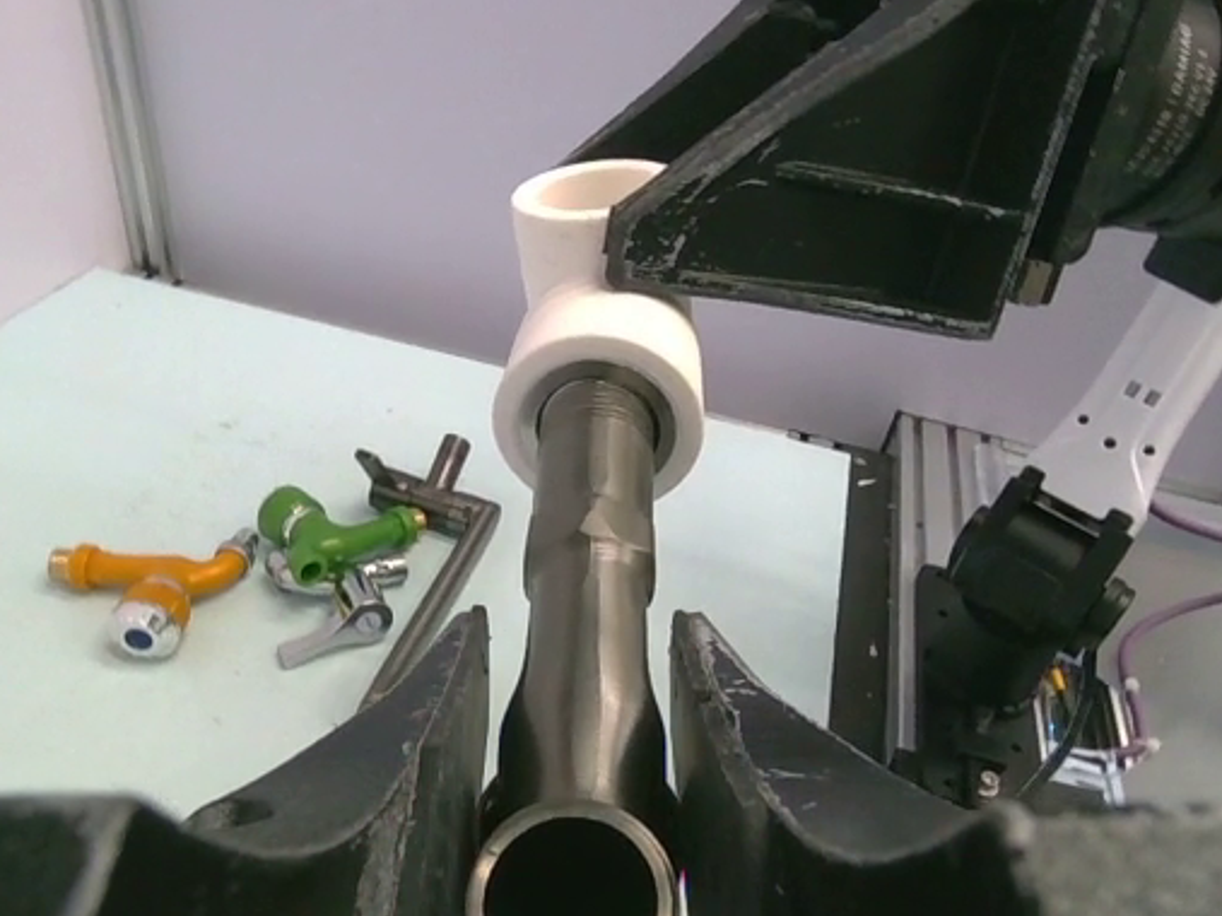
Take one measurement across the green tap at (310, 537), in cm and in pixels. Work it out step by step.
Physical size ≈ 8.3 cm
Edges: (258, 529), (389, 551)
Size in pixels = √((389 - 258)² + (551 - 529)²) = 133 px
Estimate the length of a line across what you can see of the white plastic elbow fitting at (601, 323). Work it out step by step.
Physical size ≈ 3.2 cm
Edges: (524, 318), (694, 331)
Size in pixels = √((694 - 524)² + (331 - 318)²) = 170 px
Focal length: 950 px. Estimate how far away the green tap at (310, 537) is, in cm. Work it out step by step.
Depth = focal length × physical size / size in pixels = 950 × 8.3 / 133 = 59.3 cm
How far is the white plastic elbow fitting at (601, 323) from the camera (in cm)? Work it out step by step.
Depth = focal length × physical size / size in pixels = 950 × 3.2 / 170 = 17.9 cm
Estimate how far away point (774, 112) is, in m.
0.17
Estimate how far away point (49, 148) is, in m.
0.77
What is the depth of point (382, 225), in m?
0.84
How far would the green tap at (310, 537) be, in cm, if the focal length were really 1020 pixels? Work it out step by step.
Depth = focal length × physical size / size in pixels = 1020 × 8.3 / 133 = 63.7 cm
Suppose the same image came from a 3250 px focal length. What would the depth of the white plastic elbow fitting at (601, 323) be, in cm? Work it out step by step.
Depth = focal length × physical size / size in pixels = 3250 × 3.2 / 170 = 61.2 cm
